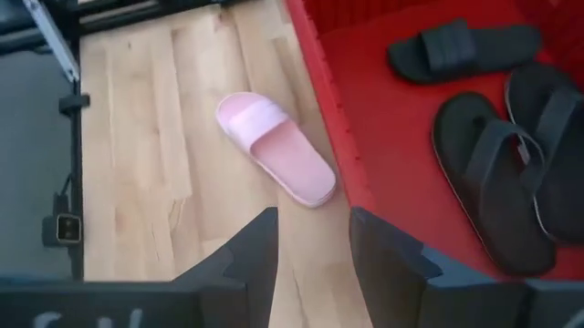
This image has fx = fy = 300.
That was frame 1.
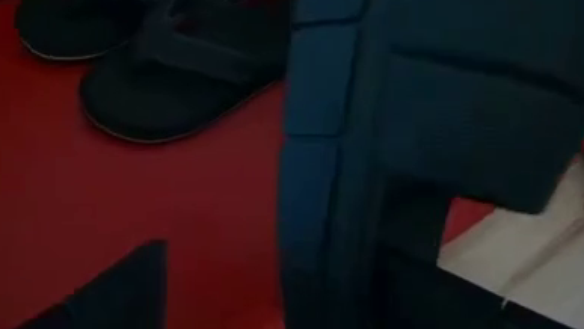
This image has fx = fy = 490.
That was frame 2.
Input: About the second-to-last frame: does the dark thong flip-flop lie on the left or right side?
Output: right
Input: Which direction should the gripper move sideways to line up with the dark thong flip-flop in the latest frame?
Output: left
